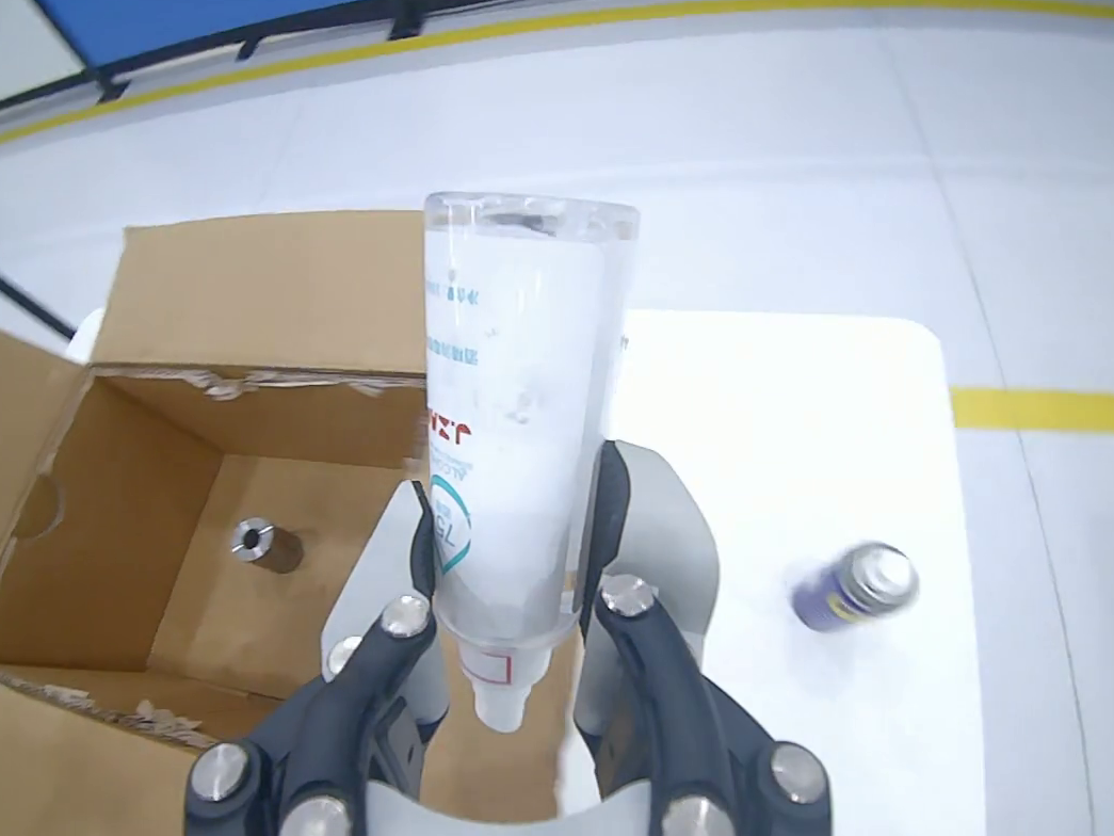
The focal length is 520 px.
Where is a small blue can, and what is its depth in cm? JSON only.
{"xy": [855, 588], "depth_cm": 28.5}
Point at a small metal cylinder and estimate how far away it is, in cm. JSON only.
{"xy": [262, 543], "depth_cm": 41.3}
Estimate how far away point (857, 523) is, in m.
0.399
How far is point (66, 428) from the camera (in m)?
0.379
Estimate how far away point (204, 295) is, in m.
0.372
